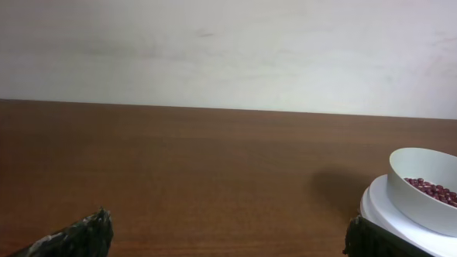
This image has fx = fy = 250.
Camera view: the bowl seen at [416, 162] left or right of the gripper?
Right!
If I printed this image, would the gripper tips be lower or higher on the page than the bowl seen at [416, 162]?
Lower.
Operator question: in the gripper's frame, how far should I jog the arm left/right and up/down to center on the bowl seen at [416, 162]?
Right by 237 millimeters and down by 97 millimeters.
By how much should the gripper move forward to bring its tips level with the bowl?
Approximately 207 millimeters.
